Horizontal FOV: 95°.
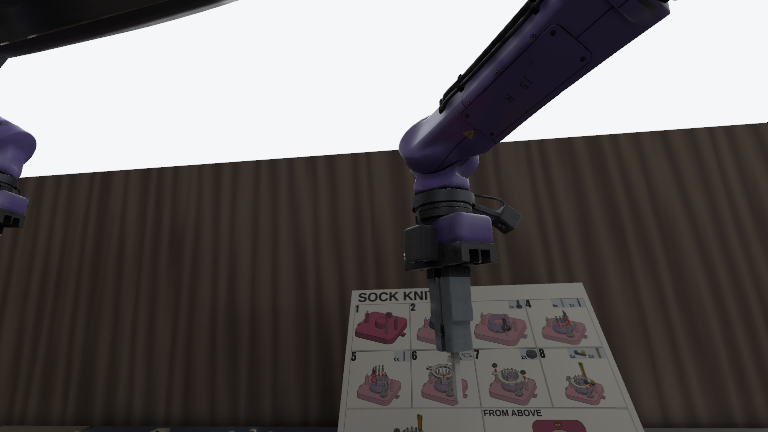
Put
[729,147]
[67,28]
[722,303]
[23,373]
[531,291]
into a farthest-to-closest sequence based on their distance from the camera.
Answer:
[23,373] > [729,147] > [722,303] > [531,291] > [67,28]

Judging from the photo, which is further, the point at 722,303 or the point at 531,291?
the point at 722,303

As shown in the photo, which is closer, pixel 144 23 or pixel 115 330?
pixel 144 23

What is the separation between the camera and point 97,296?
2.792ft

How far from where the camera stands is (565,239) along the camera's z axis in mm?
764

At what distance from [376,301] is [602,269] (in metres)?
0.482

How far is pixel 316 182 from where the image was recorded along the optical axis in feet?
2.816

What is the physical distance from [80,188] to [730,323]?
1519mm

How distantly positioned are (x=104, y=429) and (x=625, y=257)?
115.3 centimetres

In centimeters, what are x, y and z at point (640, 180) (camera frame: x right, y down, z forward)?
(56.3, -7.8, 77.6)

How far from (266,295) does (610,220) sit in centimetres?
77.7

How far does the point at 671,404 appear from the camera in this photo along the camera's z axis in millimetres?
673

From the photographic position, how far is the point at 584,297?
2.023ft

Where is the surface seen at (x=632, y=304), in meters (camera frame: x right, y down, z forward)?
(0.506, 0.180, 0.720)

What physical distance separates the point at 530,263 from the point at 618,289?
0.179 m

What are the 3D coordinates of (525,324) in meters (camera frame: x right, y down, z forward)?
(0.238, 0.182, 0.595)

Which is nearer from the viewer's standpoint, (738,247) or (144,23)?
(144,23)

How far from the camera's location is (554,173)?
2.626 ft

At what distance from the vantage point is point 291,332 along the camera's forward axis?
2.563ft

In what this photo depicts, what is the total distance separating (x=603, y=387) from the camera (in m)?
0.517

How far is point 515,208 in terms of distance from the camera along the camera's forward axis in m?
0.792

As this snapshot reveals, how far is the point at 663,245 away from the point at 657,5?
0.687 meters

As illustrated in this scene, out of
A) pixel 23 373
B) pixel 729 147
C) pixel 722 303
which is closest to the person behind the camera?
pixel 722 303
